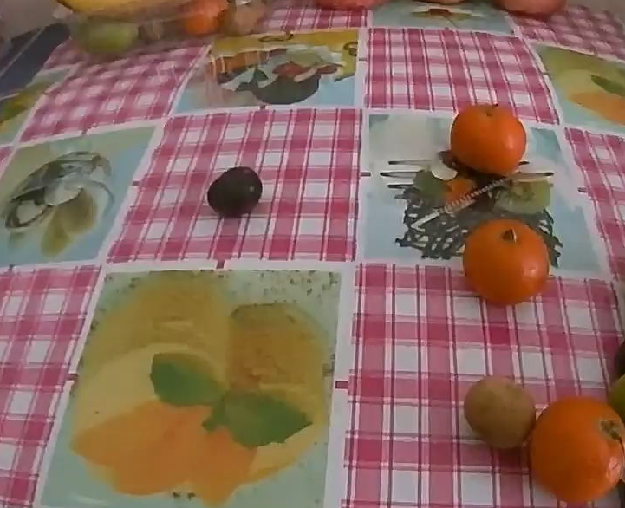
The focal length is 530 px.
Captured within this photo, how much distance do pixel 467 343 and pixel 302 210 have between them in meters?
0.107

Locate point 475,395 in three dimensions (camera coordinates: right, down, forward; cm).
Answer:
(5.8, 4.8, 17.7)

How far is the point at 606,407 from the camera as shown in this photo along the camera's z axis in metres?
0.155

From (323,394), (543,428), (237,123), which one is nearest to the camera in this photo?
(543,428)

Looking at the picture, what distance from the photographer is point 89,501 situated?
0.575ft

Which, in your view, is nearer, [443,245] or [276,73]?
[443,245]

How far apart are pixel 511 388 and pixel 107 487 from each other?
156mm

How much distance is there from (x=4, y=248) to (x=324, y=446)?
8.68 inches

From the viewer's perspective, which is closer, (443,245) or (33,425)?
(33,425)

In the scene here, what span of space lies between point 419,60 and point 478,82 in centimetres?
4.6

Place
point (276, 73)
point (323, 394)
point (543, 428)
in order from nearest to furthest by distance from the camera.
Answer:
point (543, 428) < point (323, 394) < point (276, 73)

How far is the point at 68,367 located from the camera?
21.8 cm

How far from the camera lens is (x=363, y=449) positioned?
0.598 feet

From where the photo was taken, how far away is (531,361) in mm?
202

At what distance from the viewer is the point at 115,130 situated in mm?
337

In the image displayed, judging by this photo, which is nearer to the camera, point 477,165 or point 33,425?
point 33,425

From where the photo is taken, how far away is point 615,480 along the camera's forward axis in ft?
0.468

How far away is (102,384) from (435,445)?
13.9cm

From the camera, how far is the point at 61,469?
185 mm

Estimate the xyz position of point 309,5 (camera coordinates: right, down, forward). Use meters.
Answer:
(-0.004, -0.232, 0.455)

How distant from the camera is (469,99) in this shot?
325 mm

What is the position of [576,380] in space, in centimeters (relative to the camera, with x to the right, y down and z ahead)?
(10.8, 4.6, 19.5)

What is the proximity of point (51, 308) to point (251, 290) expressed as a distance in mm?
102
